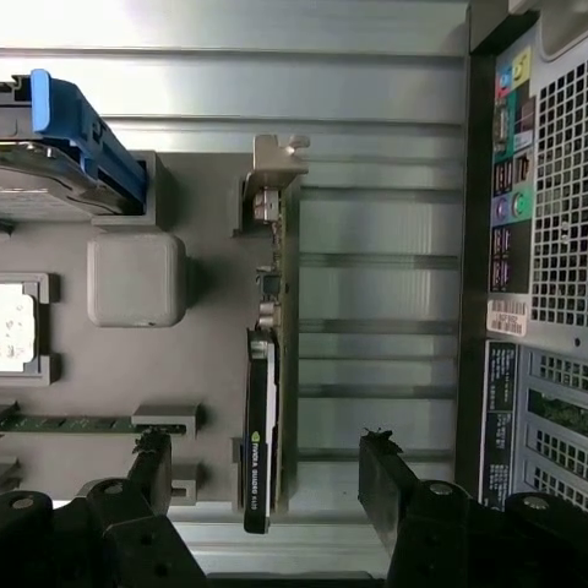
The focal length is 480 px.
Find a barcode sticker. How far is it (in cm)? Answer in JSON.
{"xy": [507, 317], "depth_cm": 25.4}
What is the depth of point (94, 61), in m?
0.286
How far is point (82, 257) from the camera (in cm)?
28.3
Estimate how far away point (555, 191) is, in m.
0.218
